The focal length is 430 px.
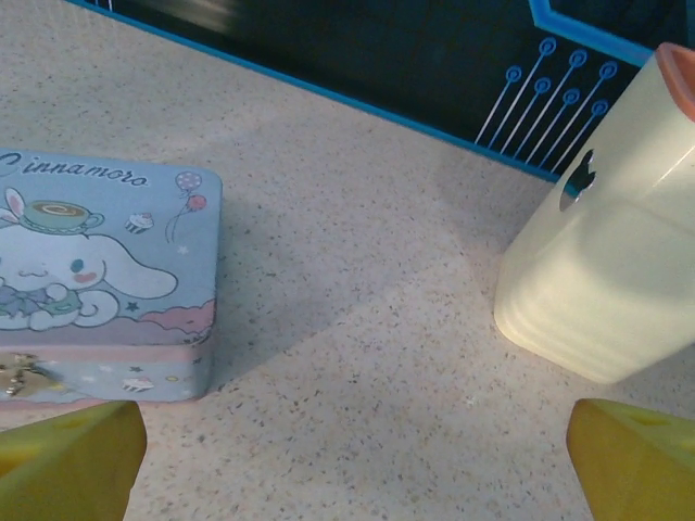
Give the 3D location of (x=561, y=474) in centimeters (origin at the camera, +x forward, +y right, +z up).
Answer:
(28.4, 14.4, -14.2)

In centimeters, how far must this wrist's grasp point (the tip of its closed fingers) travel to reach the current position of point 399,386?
21.0

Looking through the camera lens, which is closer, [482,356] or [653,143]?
[653,143]

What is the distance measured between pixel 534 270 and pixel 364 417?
162mm

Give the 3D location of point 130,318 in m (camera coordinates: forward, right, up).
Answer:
(0.197, -0.102, -0.025)

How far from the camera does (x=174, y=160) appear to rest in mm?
379

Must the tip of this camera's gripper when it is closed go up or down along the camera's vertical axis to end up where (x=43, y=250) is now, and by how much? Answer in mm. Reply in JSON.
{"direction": "up", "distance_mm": 42}

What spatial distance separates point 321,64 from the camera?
537 mm

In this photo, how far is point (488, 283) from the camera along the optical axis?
1.256ft

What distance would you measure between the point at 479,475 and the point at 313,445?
109 millimetres

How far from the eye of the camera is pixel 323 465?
0.250 meters

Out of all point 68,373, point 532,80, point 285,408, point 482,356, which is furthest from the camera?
point 532,80

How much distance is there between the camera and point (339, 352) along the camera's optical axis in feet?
0.984

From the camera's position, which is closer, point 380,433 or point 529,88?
point 380,433

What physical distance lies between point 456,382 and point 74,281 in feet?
0.815

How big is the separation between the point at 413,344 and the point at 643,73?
0.234 metres

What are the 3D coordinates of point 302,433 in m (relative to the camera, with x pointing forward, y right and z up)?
(0.258, -0.028, -0.103)

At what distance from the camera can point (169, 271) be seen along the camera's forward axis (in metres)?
0.218

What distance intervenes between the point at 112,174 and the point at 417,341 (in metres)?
0.234

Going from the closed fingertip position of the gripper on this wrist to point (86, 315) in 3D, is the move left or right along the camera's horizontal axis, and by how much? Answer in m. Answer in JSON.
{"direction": "left", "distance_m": 0.121}

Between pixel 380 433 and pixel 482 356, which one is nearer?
pixel 380 433

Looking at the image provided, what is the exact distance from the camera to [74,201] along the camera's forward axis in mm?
229

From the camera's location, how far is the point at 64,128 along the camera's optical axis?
1.208ft

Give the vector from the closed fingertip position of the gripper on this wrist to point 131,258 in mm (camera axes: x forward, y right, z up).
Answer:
(124, -113, 38)

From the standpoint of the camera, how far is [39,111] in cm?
37.4

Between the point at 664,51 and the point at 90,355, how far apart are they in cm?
36.5

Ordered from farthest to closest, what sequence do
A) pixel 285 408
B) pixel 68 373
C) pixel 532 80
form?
pixel 532 80, pixel 285 408, pixel 68 373
